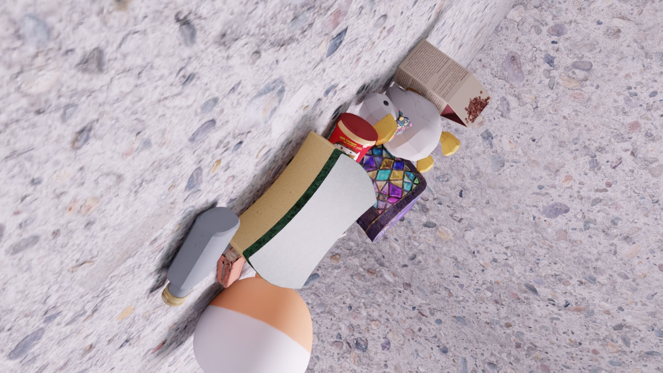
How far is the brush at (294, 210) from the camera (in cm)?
82.4
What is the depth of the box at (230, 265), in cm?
90.8
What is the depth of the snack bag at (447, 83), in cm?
108.3
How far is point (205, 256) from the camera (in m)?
0.637
